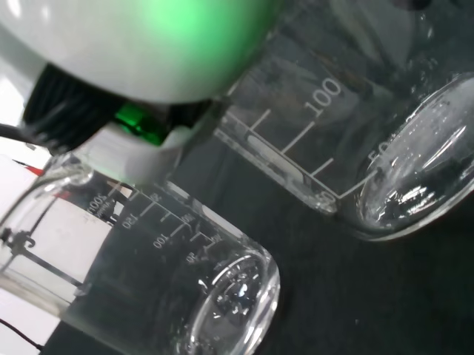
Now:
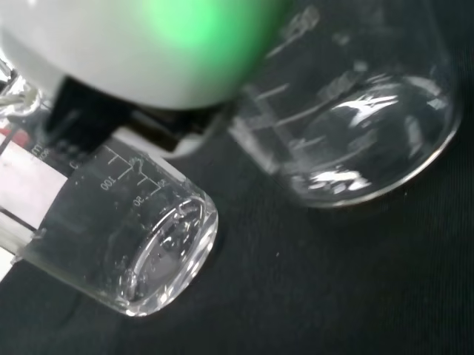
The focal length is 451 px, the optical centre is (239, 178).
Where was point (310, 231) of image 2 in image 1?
[394, 293]
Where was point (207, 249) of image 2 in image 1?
[271, 311]
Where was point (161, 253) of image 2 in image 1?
[220, 314]
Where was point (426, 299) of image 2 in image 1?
out of view
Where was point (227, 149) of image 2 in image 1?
[279, 197]
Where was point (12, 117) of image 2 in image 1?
[69, 187]
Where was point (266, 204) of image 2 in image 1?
[334, 259]
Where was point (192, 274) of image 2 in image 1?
[258, 340]
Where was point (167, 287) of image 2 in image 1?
[229, 354]
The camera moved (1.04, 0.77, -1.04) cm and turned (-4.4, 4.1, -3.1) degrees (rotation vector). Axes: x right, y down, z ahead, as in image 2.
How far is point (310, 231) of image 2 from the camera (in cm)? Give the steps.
Same point in image 1: (394, 293)
Lens distortion: small
Without the rotation = (394, 293) rotated by (4.4, -4.1, 3.1) degrees = (351, 262)
Disparity in x = 351 - 310 = 41 px
Pixels from centre = 351 - 239 = 112 px
Depth = (focal length * move right - pixels from centre * move ahead) / disparity = (451 * 1.04 - 112 * (-1.04)) / 41 = (469.04 - (-116.48)) / 41 = 585.52 / 41 = 14.3 cm
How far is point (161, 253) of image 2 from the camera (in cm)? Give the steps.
Same point in image 1: (220, 314)
Lens distortion: small
Without the rotation = (220, 314) rotated by (4.4, -4.1, 3.1) degrees = (182, 276)
Disparity in y = 276 - 253 = 23 px
Pixels from centre = 276 - 178 = 98 px
Depth = (focal length * move down - pixels from centre * move ahead) / disparity = (451 * 0.77 - 98 * (-1.04)) / 23 = (347.27 - (-101.92)) / 23 = 449.19 / 23 = 19.5 cm
